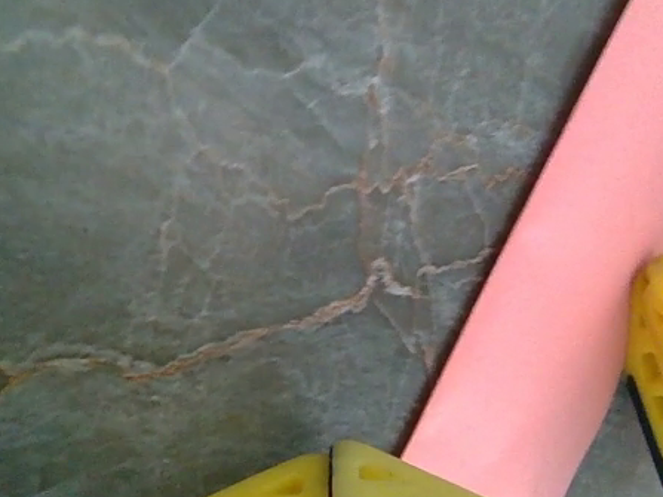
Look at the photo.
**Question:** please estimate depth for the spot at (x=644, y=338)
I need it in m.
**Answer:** 0.166 m

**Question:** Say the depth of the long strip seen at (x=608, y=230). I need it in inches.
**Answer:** 5.8 in

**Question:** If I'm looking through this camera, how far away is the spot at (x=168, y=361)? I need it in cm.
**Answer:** 7.3 cm

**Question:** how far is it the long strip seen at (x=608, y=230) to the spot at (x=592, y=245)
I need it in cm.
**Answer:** 0.9 cm

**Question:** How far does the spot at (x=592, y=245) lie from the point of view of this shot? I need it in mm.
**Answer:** 144 mm

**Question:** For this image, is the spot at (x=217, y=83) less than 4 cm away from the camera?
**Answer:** no

